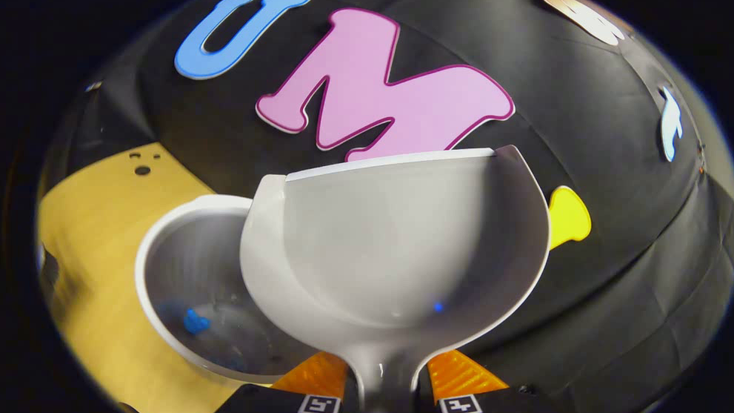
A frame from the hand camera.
What's the depth to the point at [267, 264]?

5.8 inches

Check the photo: how much farther is the point at [543, 152] than the point at [465, 186]?

6.6 inches

Is the point at [449, 254] nearer to the camera than the point at [511, 342], or the other way round?

the point at [449, 254]

Need the closer of the point at [478, 397] and the point at [569, 164] to the camera.

the point at [478, 397]

Distance, the point at [449, 254] to the point at [511, 342]?

26.4 inches

